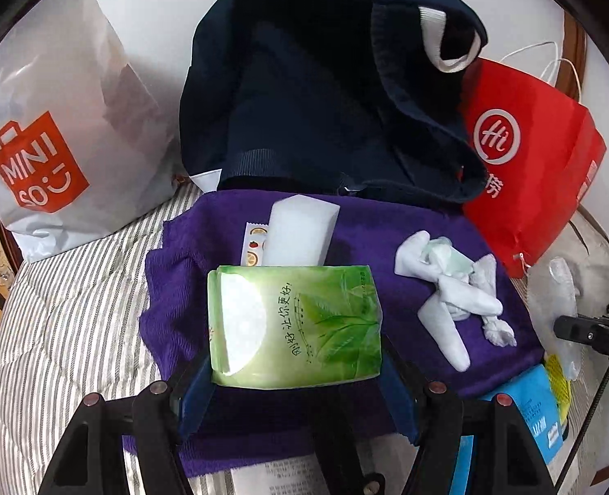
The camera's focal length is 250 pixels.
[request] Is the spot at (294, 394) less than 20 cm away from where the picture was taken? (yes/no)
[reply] Yes
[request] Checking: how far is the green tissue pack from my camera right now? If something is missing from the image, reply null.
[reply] 9.7 cm
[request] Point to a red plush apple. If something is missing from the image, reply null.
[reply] null
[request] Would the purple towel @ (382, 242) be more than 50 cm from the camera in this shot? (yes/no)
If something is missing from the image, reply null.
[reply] No
